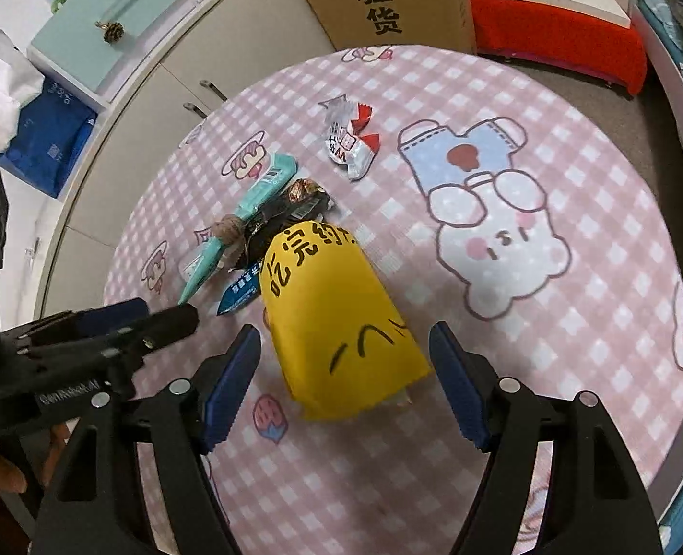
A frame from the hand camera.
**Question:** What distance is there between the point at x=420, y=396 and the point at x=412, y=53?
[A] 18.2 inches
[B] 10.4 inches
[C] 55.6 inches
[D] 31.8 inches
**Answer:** B

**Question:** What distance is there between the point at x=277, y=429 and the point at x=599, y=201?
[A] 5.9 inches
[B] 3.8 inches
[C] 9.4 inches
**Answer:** C

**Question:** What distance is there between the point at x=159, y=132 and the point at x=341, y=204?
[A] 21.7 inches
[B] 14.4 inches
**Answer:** A

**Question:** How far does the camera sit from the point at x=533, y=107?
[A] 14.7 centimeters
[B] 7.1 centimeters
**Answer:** A

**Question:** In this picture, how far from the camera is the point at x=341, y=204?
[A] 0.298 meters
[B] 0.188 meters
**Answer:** B

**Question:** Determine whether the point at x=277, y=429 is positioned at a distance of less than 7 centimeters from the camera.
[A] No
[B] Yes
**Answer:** A

